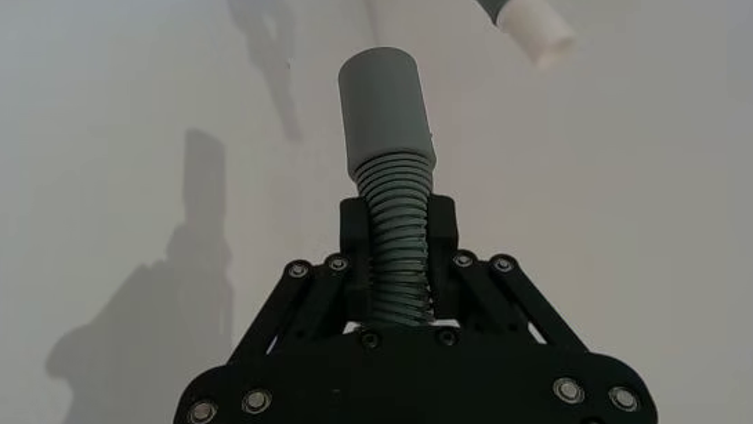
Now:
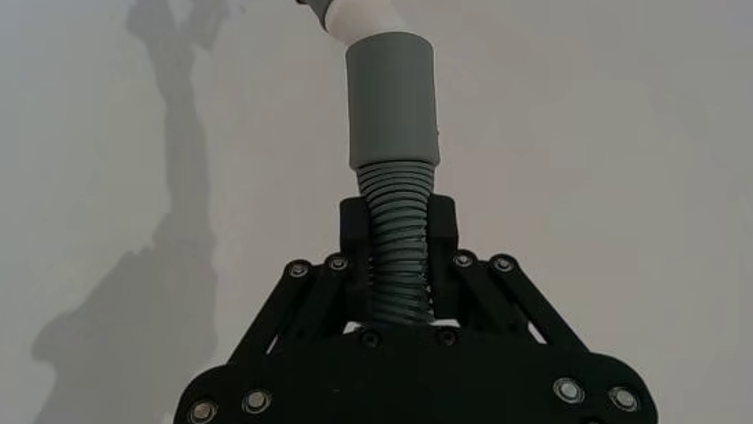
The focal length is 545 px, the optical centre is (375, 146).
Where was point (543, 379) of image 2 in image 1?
on the gripper
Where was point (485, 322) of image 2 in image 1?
on the gripper
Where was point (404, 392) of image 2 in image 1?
on the gripper
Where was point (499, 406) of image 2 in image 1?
on the gripper
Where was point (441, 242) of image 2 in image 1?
on the gripper
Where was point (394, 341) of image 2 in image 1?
on the gripper
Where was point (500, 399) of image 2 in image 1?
on the gripper
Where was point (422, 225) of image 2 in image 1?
on the gripper
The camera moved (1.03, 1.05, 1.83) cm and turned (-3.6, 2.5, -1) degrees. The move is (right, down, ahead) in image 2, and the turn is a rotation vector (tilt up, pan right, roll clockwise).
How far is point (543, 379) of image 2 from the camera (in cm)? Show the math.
In image 1: it moves with the camera, so can't triangulate
Estimated depth ~ 11.0 cm
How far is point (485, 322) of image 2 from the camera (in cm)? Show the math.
In image 1: it moves with the camera, so can't triangulate
Estimated depth ~ 14.2 cm
